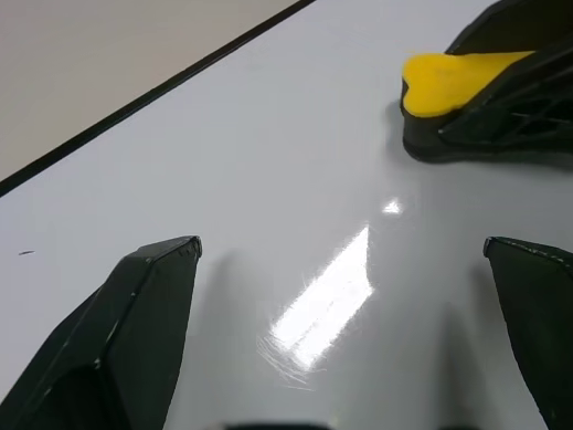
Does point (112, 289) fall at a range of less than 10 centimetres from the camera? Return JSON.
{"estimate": true}
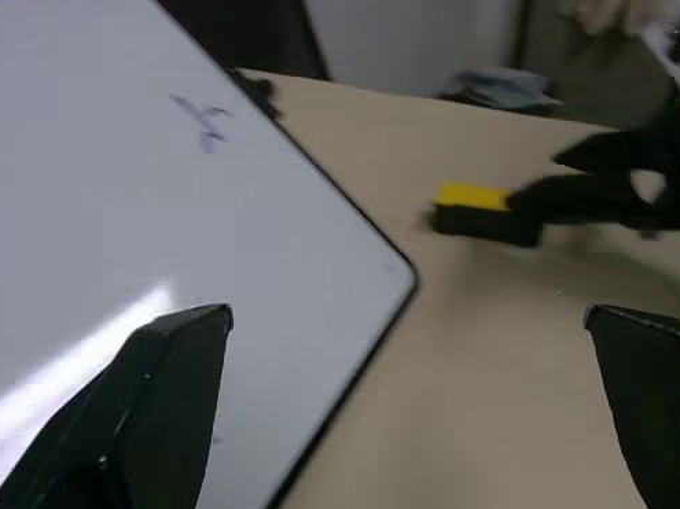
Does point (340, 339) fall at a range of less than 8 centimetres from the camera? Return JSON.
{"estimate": false}
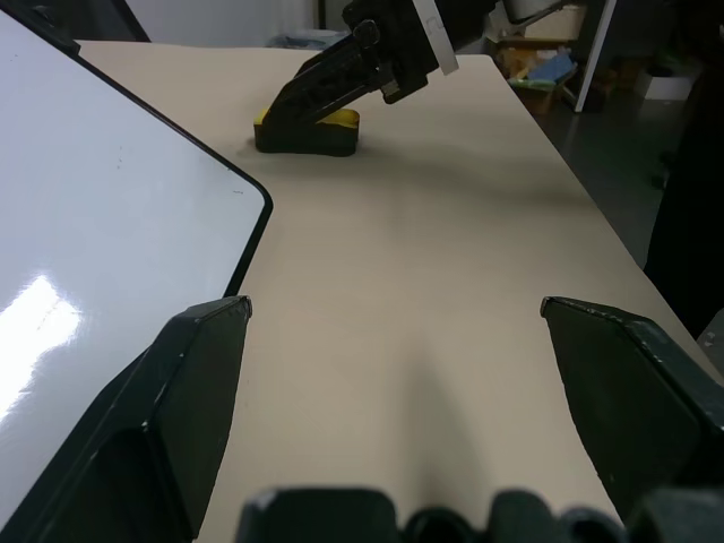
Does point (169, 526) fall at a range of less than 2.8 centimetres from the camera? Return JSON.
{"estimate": false}
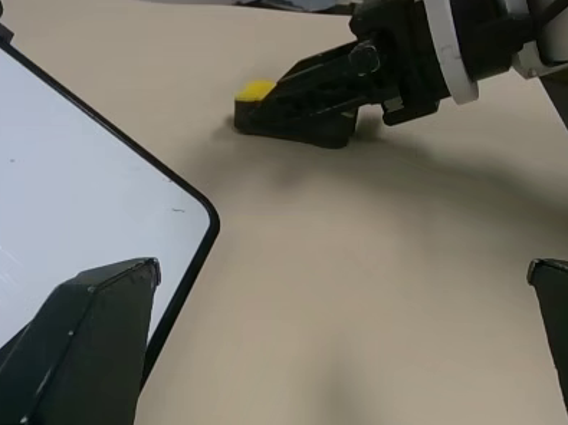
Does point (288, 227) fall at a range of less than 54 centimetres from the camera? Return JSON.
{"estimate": true}
